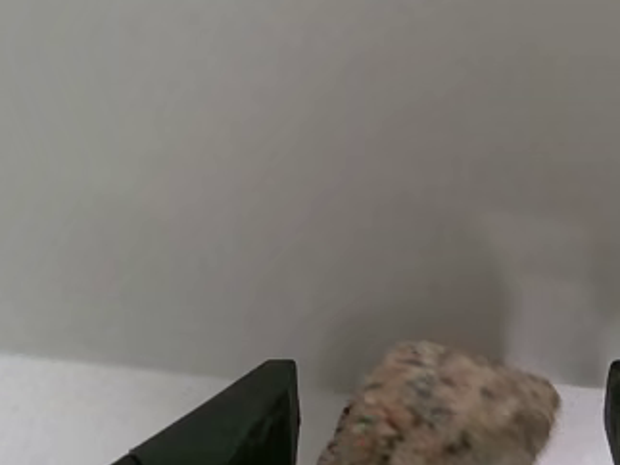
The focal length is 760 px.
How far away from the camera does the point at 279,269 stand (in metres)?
0.120

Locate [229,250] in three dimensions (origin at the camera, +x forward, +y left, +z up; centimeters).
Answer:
(12.0, 1.2, -0.3)

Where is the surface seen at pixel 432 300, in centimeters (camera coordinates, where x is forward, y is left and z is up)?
(11.7, -1.9, -1.1)

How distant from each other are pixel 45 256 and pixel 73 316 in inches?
0.41

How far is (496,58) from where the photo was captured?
0.110m

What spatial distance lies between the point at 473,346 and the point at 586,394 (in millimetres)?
20

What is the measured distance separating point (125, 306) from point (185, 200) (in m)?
0.020

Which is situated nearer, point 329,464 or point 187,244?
point 329,464

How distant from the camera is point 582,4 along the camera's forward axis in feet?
0.351

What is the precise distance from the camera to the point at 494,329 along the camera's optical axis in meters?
0.116

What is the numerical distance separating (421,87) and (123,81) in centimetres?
4.5

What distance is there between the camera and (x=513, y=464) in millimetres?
83

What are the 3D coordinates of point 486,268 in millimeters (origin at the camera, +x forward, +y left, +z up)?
(115, -27, -6)

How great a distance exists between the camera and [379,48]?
11.2cm

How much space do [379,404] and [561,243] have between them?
46 millimetres

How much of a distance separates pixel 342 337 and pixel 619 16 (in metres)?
0.063

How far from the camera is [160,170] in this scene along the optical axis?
120mm

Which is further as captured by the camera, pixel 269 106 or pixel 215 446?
pixel 269 106

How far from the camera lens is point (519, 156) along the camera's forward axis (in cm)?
11.1

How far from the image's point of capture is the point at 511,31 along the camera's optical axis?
0.357 feet

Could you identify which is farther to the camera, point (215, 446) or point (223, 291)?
point (223, 291)
